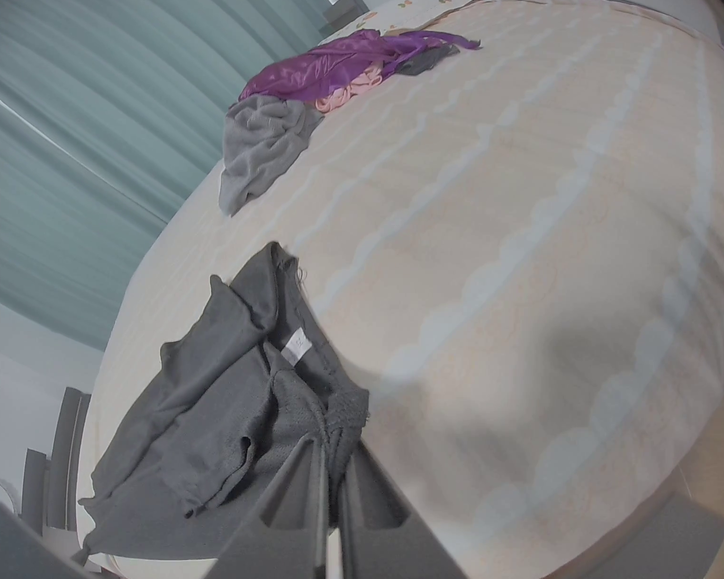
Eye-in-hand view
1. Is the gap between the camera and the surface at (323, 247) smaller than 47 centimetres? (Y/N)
Y
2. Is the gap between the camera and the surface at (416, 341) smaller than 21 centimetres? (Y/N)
Y
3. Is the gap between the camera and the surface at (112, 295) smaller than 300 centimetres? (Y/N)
Y
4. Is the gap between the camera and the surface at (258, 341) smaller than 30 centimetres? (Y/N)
Y
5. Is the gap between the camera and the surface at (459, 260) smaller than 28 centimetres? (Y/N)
Y
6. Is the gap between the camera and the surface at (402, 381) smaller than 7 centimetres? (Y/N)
N
